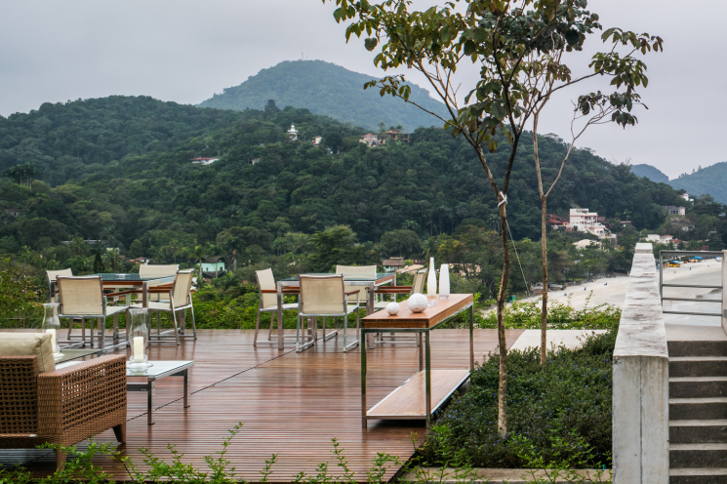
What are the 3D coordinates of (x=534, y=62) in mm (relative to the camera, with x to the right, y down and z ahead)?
(1265, -1327, 4955)

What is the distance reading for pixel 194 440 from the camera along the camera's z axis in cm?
397

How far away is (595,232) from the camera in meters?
30.3

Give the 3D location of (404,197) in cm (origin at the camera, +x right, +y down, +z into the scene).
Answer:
(187, -201, 3076)

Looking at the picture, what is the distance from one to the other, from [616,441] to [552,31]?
2465 mm

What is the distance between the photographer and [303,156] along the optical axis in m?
34.6

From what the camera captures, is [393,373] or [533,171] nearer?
[393,373]

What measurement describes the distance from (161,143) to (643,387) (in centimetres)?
4016

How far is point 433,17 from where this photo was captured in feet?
12.6

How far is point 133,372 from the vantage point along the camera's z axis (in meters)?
4.21

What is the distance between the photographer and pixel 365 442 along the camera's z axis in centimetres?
380

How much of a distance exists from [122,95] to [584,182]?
29.3 meters

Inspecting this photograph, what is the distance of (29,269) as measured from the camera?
36.0ft

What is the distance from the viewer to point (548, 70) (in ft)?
16.3

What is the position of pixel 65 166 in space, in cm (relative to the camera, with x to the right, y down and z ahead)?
(-1513, -388, 3617)

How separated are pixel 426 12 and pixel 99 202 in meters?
28.9

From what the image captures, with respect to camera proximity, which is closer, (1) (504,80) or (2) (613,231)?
(1) (504,80)

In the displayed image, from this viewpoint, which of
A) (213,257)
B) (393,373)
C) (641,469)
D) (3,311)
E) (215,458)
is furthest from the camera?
(213,257)

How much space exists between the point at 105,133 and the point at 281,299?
35752mm

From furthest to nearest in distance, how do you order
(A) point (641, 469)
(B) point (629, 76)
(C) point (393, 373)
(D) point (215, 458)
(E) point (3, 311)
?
(E) point (3, 311), (C) point (393, 373), (B) point (629, 76), (D) point (215, 458), (A) point (641, 469)

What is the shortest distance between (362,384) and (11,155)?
36015mm

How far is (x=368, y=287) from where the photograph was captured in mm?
6854

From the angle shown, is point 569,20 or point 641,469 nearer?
point 641,469
